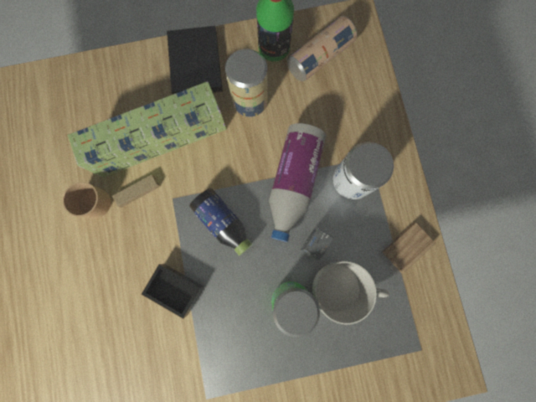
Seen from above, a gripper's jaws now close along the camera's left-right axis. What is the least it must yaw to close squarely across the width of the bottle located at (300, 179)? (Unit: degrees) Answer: 15°
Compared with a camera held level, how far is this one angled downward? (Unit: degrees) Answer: 81°
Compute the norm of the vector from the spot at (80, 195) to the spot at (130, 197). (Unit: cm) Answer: 9 centimetres
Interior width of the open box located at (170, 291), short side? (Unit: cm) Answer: 5 centimetres
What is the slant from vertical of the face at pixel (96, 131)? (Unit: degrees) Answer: 90°
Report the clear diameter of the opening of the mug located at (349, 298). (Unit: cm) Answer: 9 centimetres
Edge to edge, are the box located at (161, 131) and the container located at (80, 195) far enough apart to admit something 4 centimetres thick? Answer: no
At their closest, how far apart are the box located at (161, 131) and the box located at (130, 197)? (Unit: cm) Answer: 3 centimetres
